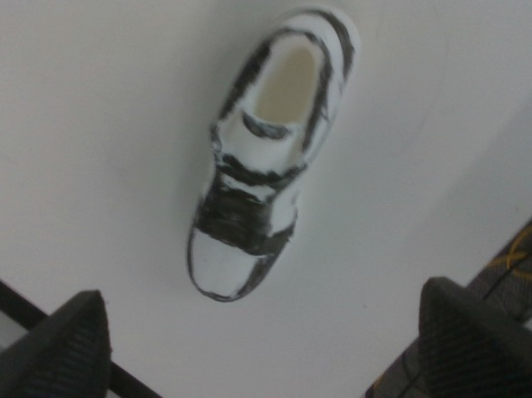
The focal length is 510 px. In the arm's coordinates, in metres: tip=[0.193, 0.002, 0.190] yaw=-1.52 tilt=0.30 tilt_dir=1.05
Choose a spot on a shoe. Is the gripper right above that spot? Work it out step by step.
Shoe: pixel (269, 129)
Going straight down, the gripper lands at: (338, 185)
Offset right in the image ≈ -0.021 m
Offset up in the image ≈ 0.038 m
Image right, in the arm's axes = (cos(yaw), sin(yaw)) = (cos(-1.52), sin(-1.52)) = (0.051, -0.999)
Image up, in the arm's axes = (-sin(yaw), cos(yaw)) = (0.999, 0.051)
Move = offset right × image right + offset up × image up = -0.021 × (0.051, -0.999) + 0.038 × (0.999, 0.051) = (0.037, 0.023) m
Target = tip + move = (0.193, 0.002) + (0.037, 0.023) = (0.230, 0.025) m
Length of the move = √(0.037² + 0.023²) = 0.044 m
Lined up (within 0.02 m)? 0.044 ≥ 0.02, so no
